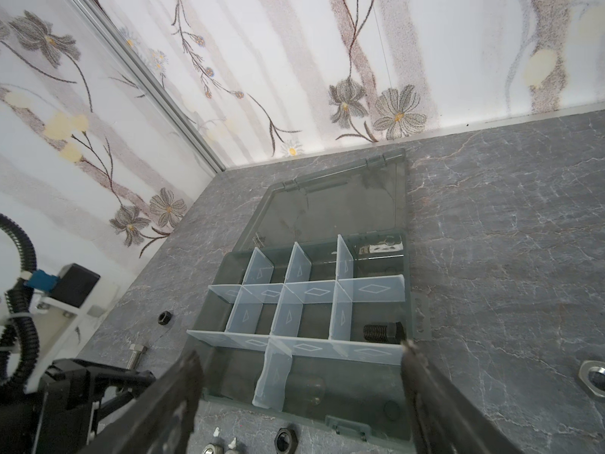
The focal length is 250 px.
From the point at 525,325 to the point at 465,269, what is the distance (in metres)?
0.071

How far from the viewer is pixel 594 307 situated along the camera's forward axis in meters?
0.228

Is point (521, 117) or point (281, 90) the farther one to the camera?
point (281, 90)

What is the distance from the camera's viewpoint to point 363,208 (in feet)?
1.393

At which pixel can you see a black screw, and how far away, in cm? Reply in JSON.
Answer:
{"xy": [383, 332], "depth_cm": 27.6}

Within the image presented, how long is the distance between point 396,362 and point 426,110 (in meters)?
0.415

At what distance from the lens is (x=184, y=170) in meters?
0.787

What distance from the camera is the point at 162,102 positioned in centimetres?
70.8

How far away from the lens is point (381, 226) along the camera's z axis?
1.257ft

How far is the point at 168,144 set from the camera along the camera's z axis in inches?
29.43

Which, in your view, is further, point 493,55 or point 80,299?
point 493,55

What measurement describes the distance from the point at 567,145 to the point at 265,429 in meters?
0.492

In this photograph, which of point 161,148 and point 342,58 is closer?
point 342,58

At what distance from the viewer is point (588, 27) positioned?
0.321 meters

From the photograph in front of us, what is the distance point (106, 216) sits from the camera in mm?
637

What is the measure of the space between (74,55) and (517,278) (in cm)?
90.4

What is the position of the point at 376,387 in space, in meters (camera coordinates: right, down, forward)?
(0.075, 0.151, 0.266)

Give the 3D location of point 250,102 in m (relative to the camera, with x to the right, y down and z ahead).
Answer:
(-0.128, -0.290, 0.626)
